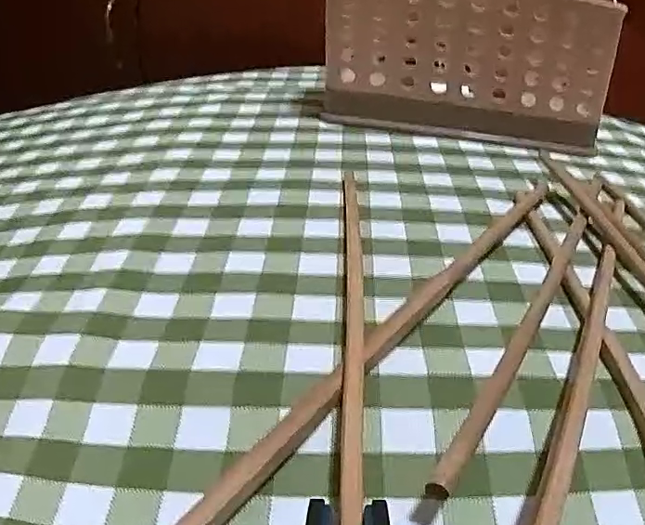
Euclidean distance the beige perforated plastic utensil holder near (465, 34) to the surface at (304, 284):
201 millimeters
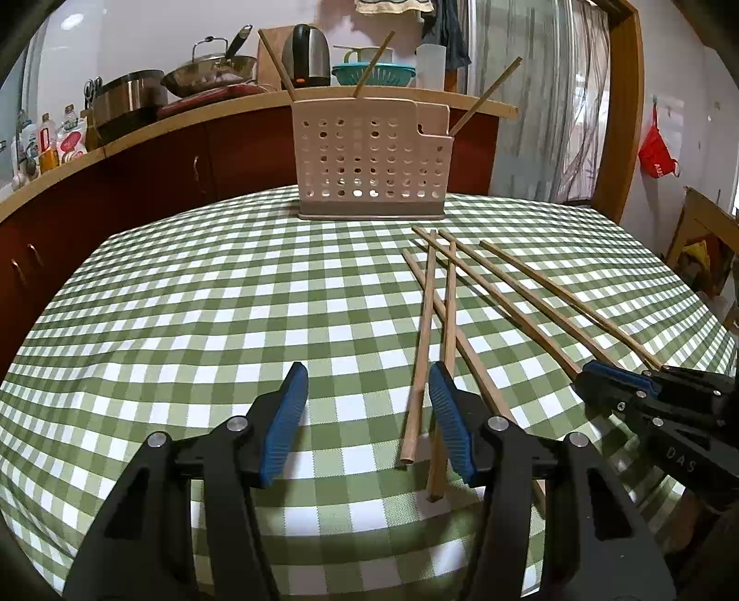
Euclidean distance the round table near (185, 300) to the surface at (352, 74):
878 millimeters
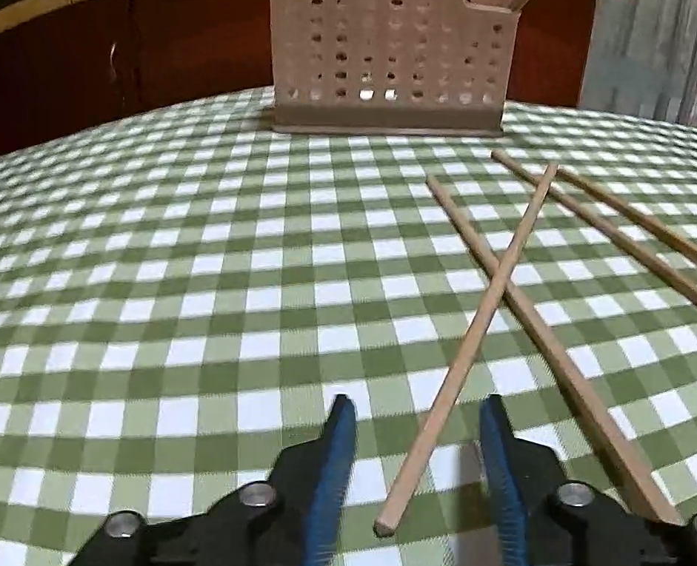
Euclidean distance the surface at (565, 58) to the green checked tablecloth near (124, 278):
724 millimeters
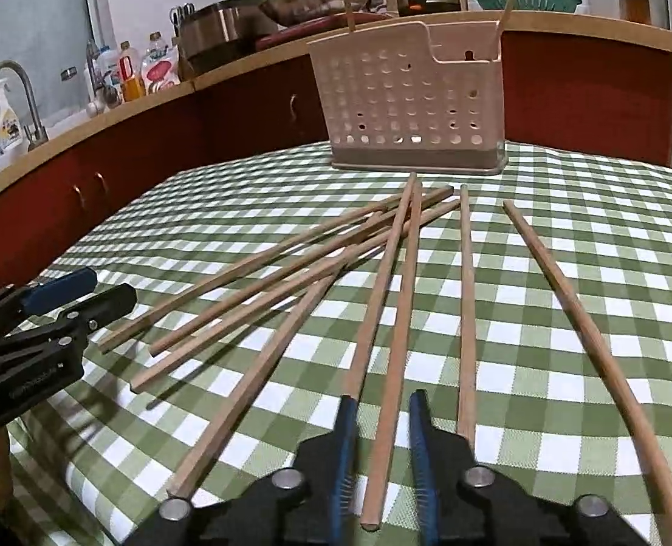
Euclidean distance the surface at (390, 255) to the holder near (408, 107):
179 millimeters
